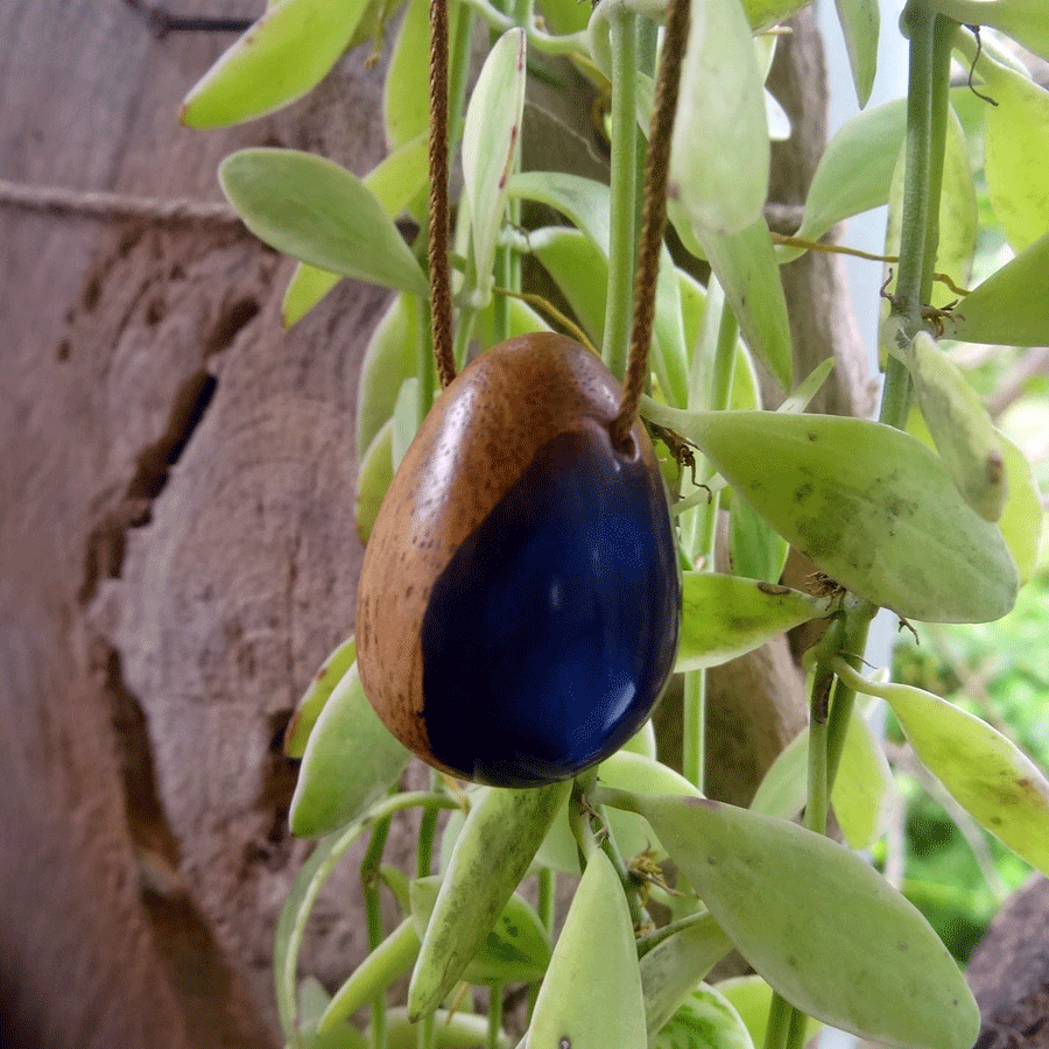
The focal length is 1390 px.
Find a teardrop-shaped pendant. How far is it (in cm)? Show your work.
Location: (521, 575)
Opposite edges: (497, 785), (546, 333)
Span in pixels = √((546 − 497)² + (785 − 333)²) = 455 px
Physical span ≈ 4.6 cm
Depth = focal length × physical span / span in pixels = 1390 × 4.6 / 455 = 14.1 cm
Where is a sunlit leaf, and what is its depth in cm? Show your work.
Location: (861, 509)
Opposite edges: (662, 412), (1012, 600)
Span in pixels = √((1012 − 662)² + (600 − 412)²) = 397 px
Physical span ≈ 4.1 cm
Depth = focal length × physical span / span in pixels = 1390 × 4.1 / 397 = 14.4 cm
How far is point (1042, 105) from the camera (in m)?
0.169
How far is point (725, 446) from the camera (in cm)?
14.7
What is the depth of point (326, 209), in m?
0.176
